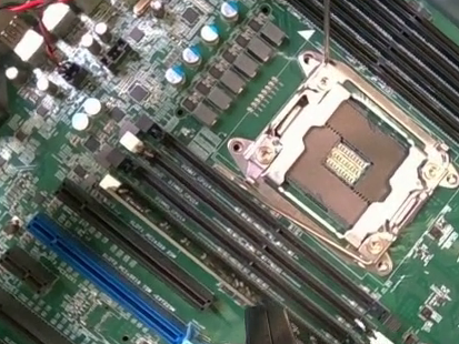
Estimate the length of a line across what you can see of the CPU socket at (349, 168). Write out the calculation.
Physical span ≈ 8.3 cm
Edges: (279, 113), (412, 218)
Span in the image = √((412 - 279)² + (218 - 113)²) = 169 px
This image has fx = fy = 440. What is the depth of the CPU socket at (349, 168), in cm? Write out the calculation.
Distance = focal length · physical span / span in the image = 440 · 8.3 / 169 = 21.6 cm
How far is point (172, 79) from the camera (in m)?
0.207
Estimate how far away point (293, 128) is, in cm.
21.2
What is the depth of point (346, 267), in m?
0.217
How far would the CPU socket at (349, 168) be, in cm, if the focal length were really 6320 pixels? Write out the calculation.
Distance = focal length · physical span / span in the image = 6320 · 8.3 / 169 = 310.4 cm
